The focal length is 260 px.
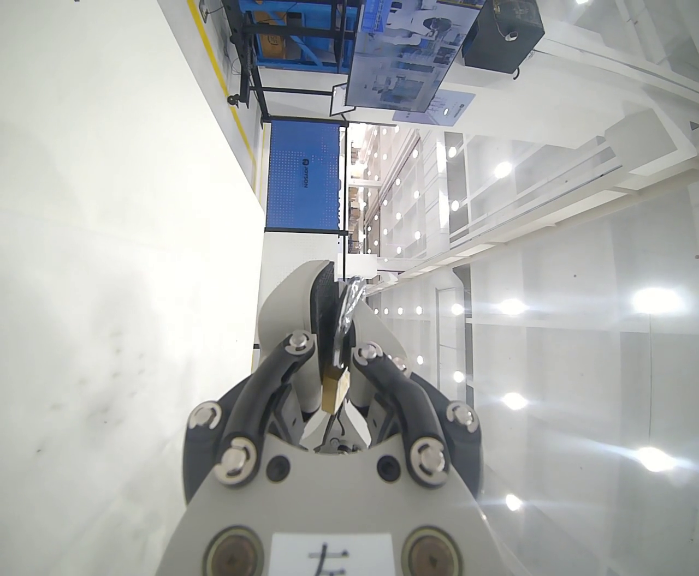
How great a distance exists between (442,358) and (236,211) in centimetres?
557.5

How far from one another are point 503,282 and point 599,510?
3286 mm

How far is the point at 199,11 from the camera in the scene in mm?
1442

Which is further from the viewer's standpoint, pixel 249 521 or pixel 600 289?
pixel 600 289

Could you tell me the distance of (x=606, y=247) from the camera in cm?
318.6

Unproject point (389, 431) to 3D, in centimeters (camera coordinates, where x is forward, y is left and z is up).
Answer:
(7.7, -1.5, -4.3)

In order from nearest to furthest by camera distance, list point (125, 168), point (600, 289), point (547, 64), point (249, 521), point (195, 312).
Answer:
point (249, 521) → point (125, 168) → point (195, 312) → point (547, 64) → point (600, 289)

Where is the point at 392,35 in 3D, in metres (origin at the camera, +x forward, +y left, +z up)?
(1.761, -0.384, 1.809)

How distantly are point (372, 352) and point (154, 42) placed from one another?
11.57 inches

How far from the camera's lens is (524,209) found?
12.602 ft

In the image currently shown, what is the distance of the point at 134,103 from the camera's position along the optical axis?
182mm

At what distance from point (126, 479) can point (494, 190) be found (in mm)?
5207

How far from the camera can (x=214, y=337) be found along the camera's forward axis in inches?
14.80

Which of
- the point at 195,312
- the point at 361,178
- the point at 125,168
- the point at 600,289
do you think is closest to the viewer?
the point at 125,168

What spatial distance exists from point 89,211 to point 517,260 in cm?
499.1

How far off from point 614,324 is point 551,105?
8.935 feet

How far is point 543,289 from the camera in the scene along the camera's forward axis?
374.4 centimetres

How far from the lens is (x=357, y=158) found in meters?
5.712

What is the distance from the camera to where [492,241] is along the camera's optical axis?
4144 millimetres

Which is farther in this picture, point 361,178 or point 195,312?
point 361,178

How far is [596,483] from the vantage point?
2950mm

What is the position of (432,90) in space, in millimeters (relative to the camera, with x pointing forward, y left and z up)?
(2189, -809, 1719)

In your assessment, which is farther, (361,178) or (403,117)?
(361,178)
